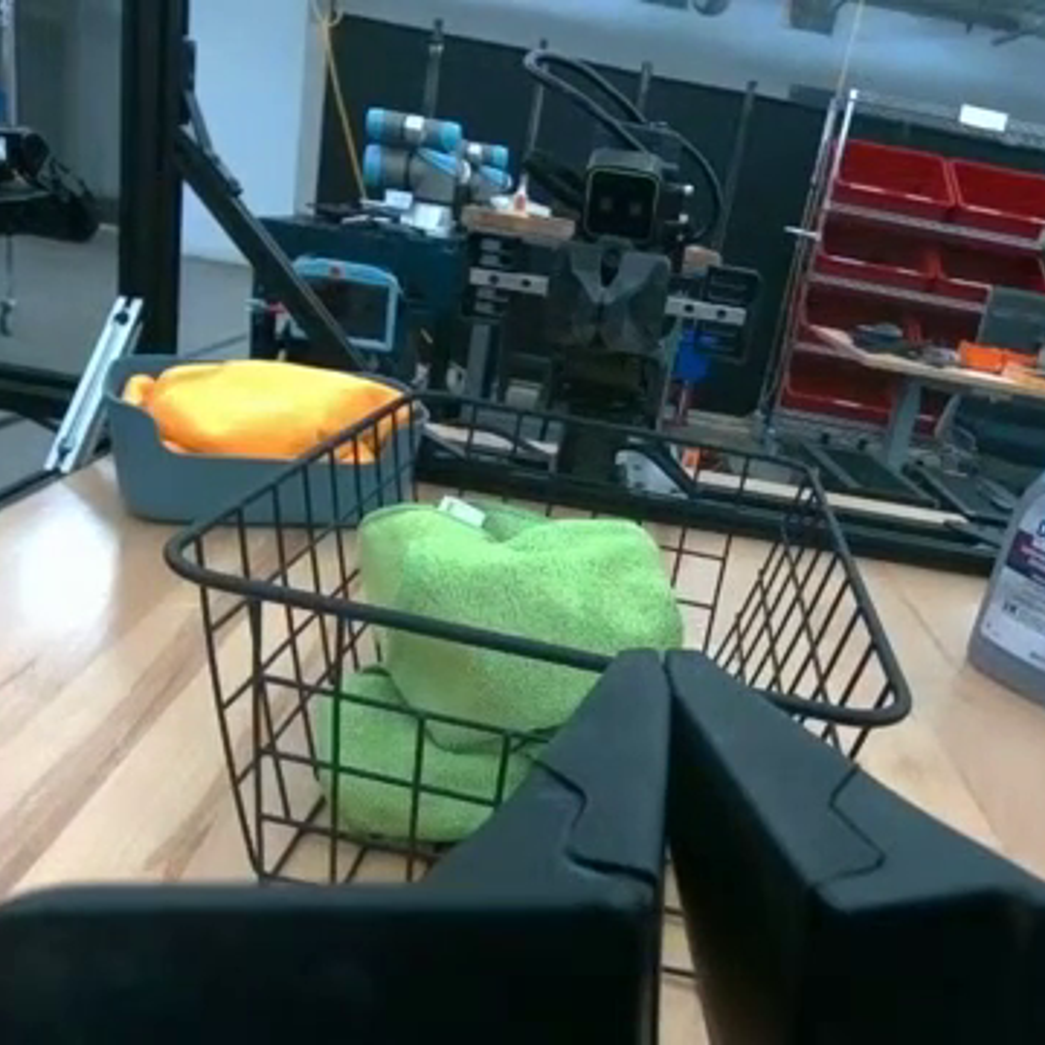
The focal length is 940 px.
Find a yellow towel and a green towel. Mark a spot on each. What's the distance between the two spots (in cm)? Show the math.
Yellow towel: pixel (245, 407), depth ~ 59.4 cm
Green towel: pixel (555, 582), depth ~ 35.1 cm
Gap in the image plane ~ 22.5 cm
Depth gap = 59.4 - 35.1 = 24.3 cm
Total distance = sqrt(gap in the image plane**2 + depth gap**2) = sqrt(22.5**2 + 24.3**2) = 33.1 cm
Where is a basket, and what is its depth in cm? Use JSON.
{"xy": [761, 518], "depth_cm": 74.3}
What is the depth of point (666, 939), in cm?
32.2
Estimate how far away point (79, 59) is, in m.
4.44
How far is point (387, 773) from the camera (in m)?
0.33
